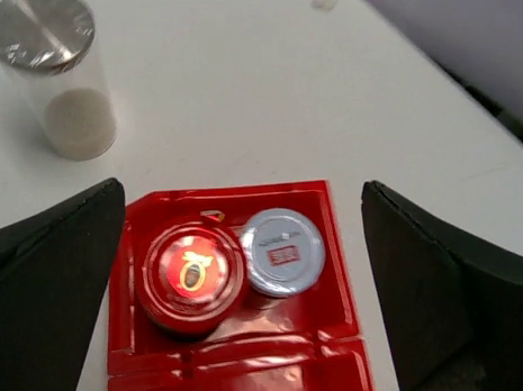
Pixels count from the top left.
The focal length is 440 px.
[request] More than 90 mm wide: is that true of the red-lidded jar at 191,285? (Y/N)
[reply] N.
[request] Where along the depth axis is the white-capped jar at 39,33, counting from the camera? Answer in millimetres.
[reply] Close to 288 mm.
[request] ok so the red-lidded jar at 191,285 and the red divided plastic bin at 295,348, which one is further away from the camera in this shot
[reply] The red divided plastic bin is deeper.
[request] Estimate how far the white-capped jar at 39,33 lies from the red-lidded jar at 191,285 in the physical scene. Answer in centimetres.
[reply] Best guess: 19.1 cm.
